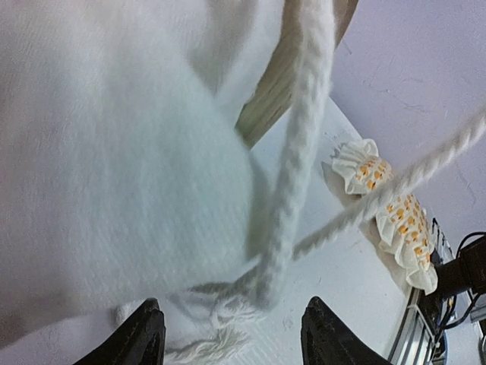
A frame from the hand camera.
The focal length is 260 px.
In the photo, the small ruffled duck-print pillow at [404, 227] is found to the right of the gripper.
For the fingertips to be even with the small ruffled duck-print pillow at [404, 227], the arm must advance 19.2 cm.
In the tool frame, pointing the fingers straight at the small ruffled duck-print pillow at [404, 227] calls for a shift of 24.1 cm right and 11.0 cm down.
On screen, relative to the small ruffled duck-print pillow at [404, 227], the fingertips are lower.
